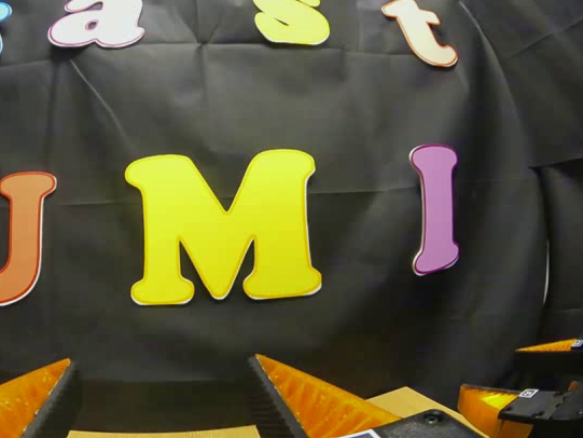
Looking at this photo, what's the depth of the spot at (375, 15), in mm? 792 millimetres
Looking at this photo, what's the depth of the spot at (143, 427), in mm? 540 millimetres
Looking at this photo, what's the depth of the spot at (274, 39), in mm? 719 millimetres
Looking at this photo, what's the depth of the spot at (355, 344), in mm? 665 millimetres
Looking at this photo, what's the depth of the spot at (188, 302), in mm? 578 millimetres
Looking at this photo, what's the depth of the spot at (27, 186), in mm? 530 millimetres
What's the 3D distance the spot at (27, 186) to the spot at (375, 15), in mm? 1005 millimetres
